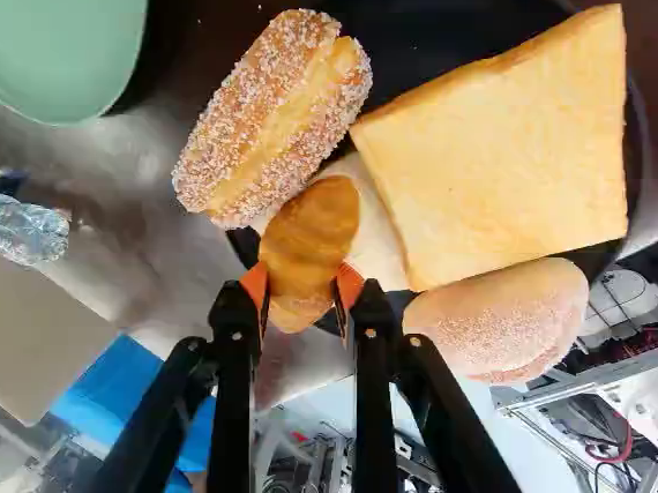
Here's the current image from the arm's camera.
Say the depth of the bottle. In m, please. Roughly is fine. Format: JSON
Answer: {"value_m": 0.28}
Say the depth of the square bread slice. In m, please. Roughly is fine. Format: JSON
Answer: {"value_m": 0.13}
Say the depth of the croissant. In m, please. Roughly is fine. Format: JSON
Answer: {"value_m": 0.15}
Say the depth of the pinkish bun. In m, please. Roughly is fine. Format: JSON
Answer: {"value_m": 0.15}
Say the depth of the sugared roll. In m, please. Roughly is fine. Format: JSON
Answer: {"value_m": 0.12}
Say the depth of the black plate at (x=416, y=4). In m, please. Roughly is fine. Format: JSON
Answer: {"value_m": 0.13}
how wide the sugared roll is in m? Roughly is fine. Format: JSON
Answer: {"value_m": 0.06}
